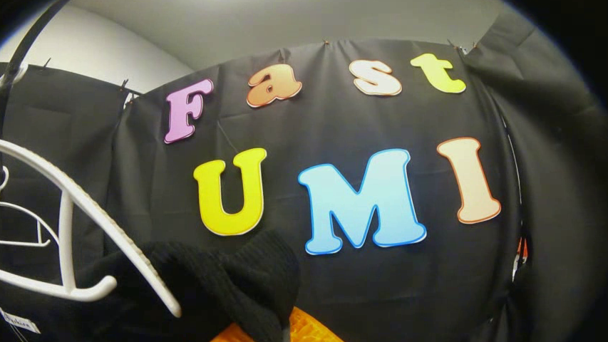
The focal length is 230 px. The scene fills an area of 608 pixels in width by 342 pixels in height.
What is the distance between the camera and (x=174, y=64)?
246.8cm

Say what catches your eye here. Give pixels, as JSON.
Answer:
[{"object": "hanger", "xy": [2, 219]}]

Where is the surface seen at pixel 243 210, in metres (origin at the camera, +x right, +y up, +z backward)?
(-0.181, -0.132, -0.650)

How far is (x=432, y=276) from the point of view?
45.6 centimetres

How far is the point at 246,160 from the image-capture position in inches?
28.63

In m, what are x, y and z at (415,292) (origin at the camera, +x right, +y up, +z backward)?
(0.299, -0.332, -0.450)

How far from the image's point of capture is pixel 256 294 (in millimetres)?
99

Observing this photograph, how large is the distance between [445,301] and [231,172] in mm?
793

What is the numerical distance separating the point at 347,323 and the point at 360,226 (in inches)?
11.57

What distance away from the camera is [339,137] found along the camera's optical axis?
2.256 feet

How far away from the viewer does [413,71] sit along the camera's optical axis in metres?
0.76

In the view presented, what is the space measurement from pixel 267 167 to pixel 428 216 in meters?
0.50

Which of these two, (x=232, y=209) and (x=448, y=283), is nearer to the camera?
(x=448, y=283)

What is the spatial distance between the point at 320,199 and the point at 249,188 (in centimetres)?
22.6

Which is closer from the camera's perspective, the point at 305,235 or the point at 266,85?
the point at 305,235

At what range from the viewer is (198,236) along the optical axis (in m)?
0.65

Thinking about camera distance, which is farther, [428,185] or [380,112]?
[380,112]

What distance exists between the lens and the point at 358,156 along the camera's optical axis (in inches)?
25.36
